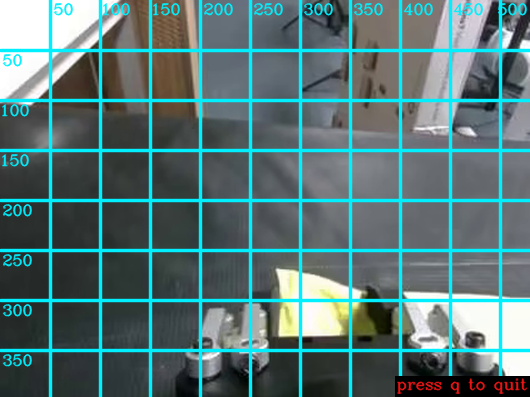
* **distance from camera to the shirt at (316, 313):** 22.6 centimeters
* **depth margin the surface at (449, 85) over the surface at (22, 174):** 67.9 centimeters
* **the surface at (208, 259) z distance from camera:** 24.9 centimeters
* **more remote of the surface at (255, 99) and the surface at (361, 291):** the surface at (255, 99)
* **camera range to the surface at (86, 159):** 31.9 centimeters
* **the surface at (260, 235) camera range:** 26.4 centimeters
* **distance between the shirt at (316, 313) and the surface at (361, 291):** 2.8 centimeters
